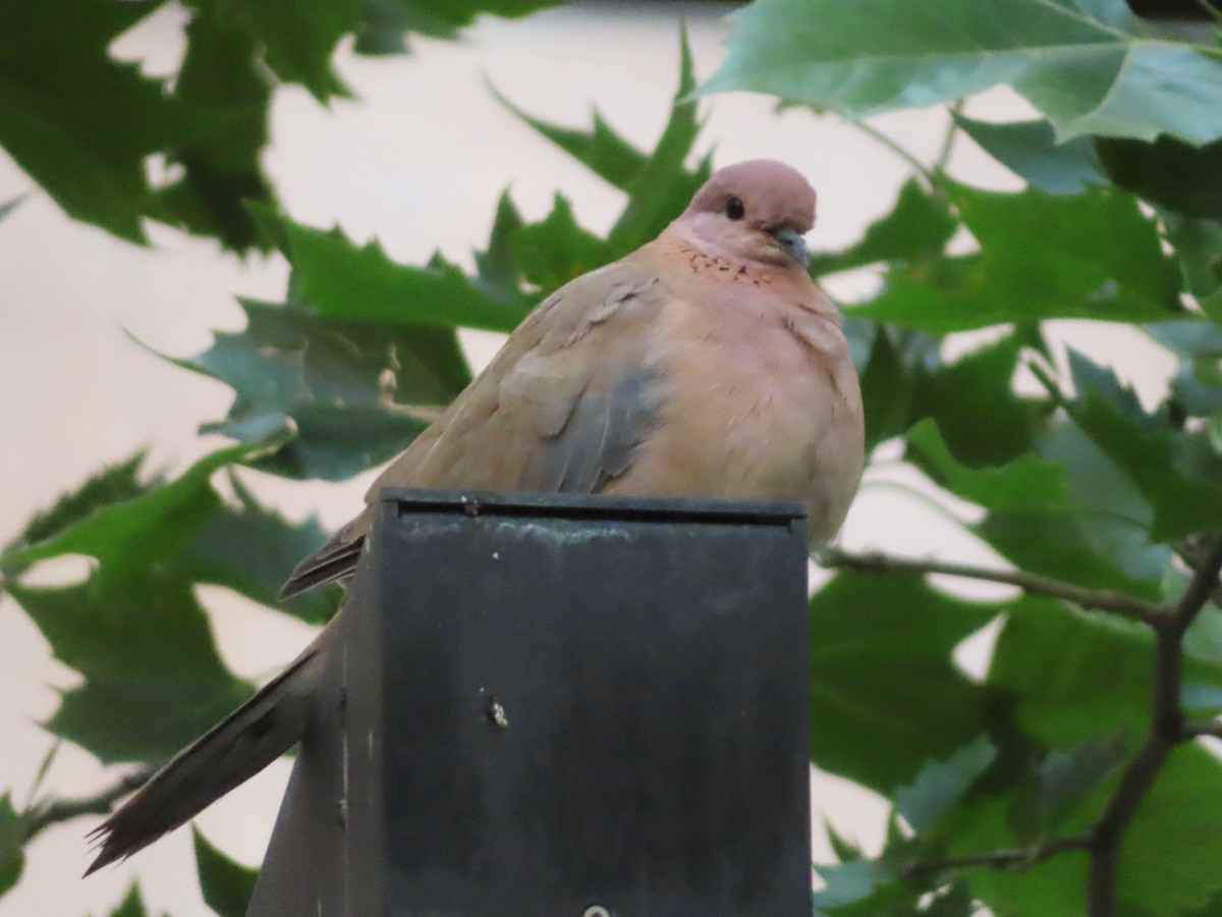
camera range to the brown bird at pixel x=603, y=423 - 25 inches.
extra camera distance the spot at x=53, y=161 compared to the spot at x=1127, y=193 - 5 inches.
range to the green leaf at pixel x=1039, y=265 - 26 inches.
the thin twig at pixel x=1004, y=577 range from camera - 29 inches.
